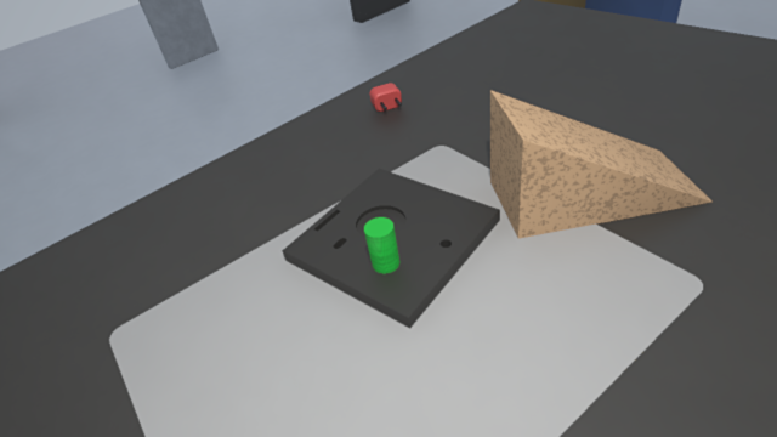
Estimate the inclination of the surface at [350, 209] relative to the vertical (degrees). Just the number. 90
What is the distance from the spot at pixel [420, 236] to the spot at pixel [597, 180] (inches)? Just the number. 5.8
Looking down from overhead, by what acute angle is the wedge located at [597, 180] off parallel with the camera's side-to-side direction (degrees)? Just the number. 7
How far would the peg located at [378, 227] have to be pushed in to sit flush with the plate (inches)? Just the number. 1.6
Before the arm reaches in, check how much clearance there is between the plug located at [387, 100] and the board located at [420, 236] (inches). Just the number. 4.9
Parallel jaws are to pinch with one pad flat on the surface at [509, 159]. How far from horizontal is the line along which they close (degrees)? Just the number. 0
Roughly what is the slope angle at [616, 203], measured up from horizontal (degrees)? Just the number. 90
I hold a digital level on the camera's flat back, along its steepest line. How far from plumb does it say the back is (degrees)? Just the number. 40
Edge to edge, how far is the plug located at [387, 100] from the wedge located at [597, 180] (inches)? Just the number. 7.1
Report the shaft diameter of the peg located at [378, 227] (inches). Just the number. 0.9
